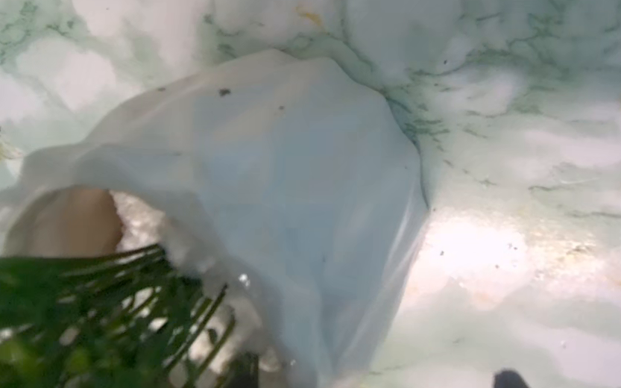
1. Can you tell me whether point column 424, row 325 or point column 16, row 95 is closer to the camera? Tell me briefly.
Looks like point column 424, row 325.
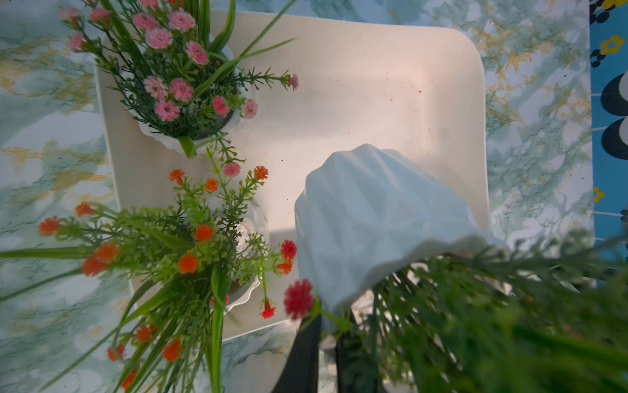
2. Can you tell me whether point column 474, row 96 or point column 144, row 306 is closer to the camera? Tell me briefly.
Looks like point column 144, row 306.
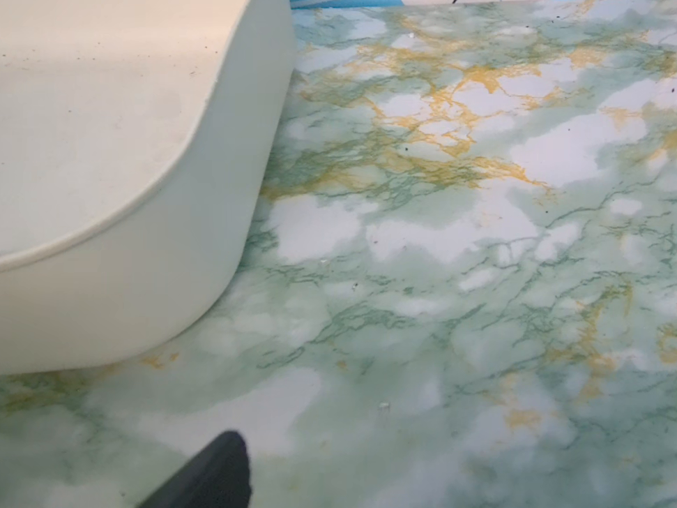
3. Can you tell me whether point column 602, row 480 or point column 443, row 73 is closer to the camera? Tell me briefly.
Looks like point column 602, row 480.
